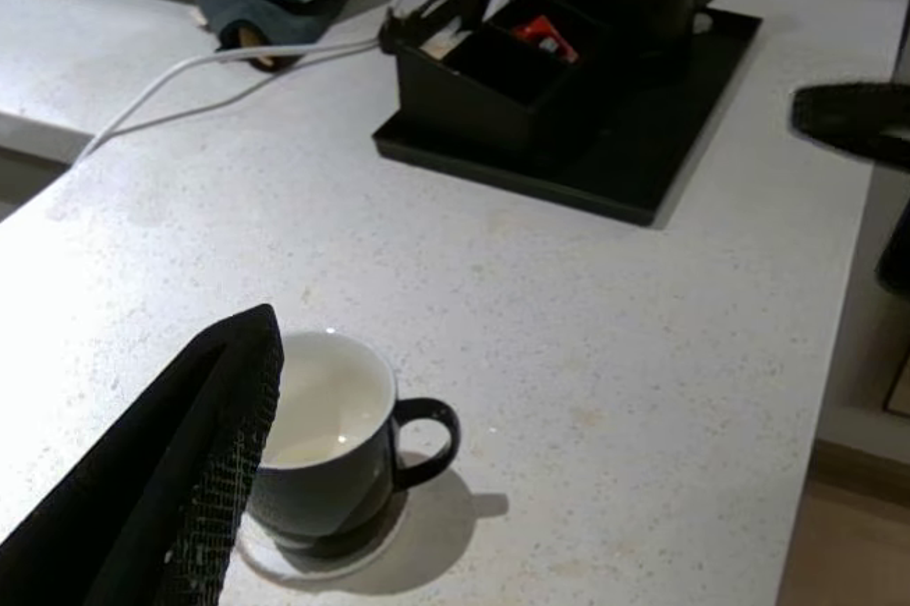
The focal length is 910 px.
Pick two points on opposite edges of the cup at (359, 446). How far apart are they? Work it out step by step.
Real span ≈ 9.7 cm
Edges: (339, 541), (379, 355)
Span in pixels = √((379 − 339)² + (541 − 355)²) = 190 px
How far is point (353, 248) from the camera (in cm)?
65.9
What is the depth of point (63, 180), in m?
0.700
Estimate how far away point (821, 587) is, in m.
1.406
